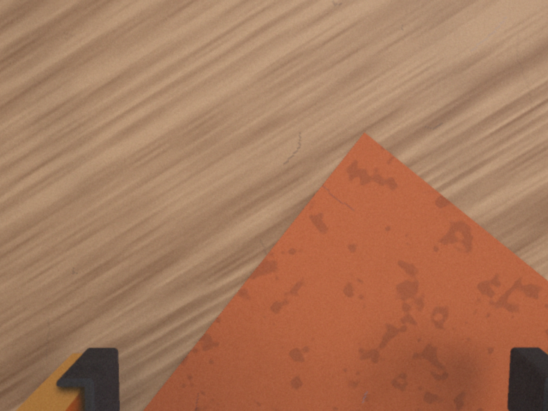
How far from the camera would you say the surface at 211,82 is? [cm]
15.5
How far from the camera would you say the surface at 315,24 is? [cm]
15.2
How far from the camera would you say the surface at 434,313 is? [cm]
16.2
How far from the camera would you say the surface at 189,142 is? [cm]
15.7
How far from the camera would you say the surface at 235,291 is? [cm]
16.2
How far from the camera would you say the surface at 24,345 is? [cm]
16.6
